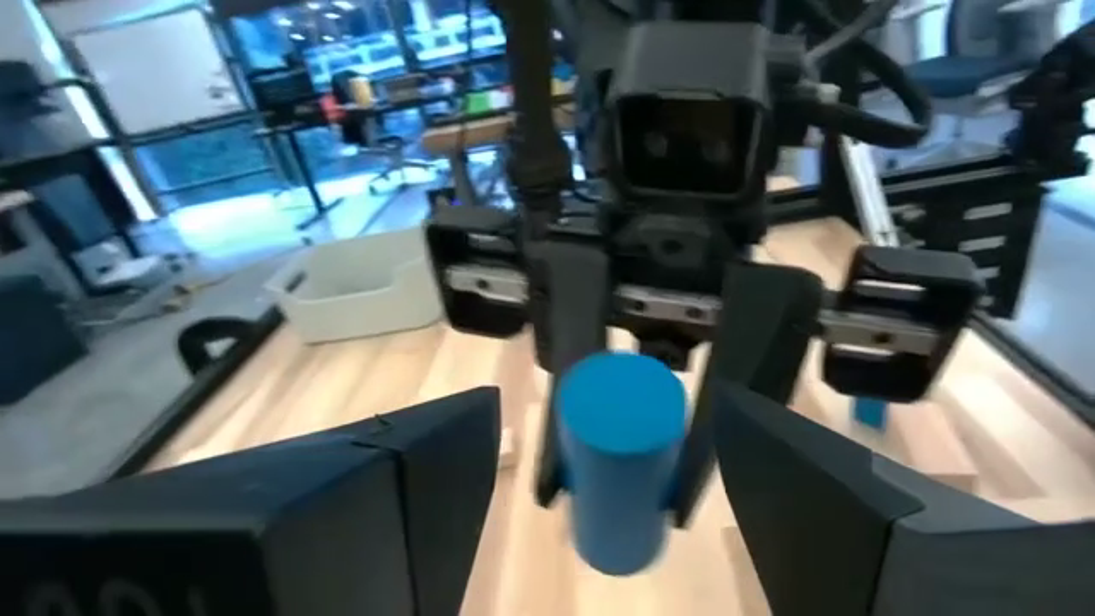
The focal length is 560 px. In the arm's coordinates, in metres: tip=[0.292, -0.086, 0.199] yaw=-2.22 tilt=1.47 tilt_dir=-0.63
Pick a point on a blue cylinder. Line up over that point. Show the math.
Blue cylinder: at (621, 402)
Going straight down, the gripper lands at: (611, 457)
Offset right in the image: about 0.004 m
Offset up in the image: about 0.013 m
Image right, in the arm's axes = (cos(yaw), sin(yaw)) = (cos(-2.22), sin(-2.22)) = (-0.605, -0.797)
Image up, in the arm's axes = (-sin(yaw), cos(yaw)) = (0.797, -0.605)
Move = offset right * image right + offset up * image up = 0.004 * (-0.605, -0.797) + 0.013 * (0.797, -0.605) = (0.008, -0.011) m
New position = tip + move = (0.292, -0.086) + (0.008, -0.011) = (0.300, -0.097) m
Distance to move = sqrt(0.008^2 + (-0.011)^2) = 0.014 m
Lined up before moving (within 0.02 m)? 0.014 < 0.02, so yes
